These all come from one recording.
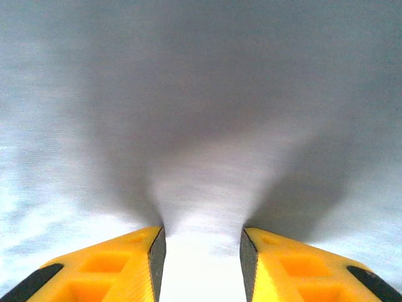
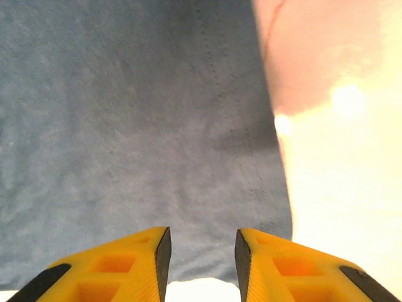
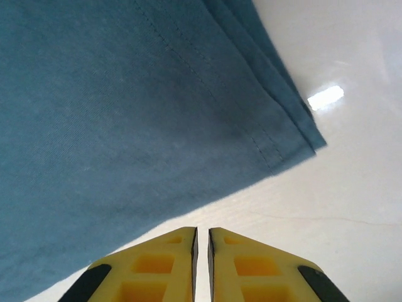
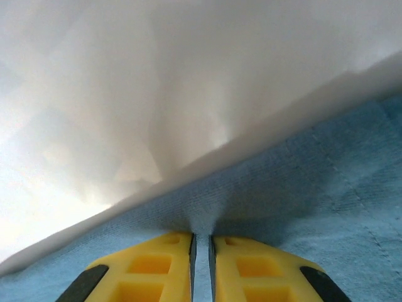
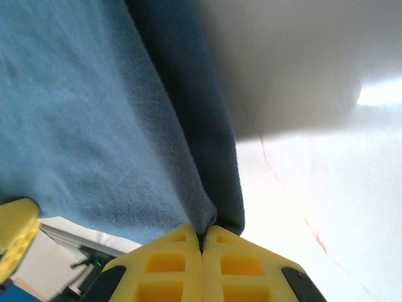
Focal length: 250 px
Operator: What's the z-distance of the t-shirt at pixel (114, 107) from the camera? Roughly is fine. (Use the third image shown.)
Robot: ~4 in
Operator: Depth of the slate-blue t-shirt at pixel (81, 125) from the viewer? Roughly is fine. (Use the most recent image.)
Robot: ~5 in
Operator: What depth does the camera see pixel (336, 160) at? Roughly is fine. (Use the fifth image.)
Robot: ~4 in
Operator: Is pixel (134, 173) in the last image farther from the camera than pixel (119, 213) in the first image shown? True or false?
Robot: true
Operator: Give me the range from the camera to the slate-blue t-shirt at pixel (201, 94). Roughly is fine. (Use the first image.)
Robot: ~2 in
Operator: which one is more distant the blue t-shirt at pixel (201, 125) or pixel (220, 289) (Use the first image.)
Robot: pixel (220, 289)
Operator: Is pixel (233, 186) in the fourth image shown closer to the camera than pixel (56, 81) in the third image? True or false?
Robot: true
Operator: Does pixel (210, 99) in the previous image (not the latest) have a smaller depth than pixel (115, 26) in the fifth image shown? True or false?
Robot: true
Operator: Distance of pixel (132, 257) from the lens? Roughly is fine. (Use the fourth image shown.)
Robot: ~3 in
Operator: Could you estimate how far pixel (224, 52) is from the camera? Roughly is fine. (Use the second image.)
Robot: ~4 in
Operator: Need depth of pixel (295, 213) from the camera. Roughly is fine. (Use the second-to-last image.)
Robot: ~3 in
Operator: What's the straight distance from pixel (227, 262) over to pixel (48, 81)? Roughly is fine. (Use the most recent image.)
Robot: ~5 in
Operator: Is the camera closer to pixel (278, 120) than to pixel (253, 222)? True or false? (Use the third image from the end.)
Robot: true
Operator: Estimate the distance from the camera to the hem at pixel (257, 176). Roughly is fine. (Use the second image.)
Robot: ~5 in
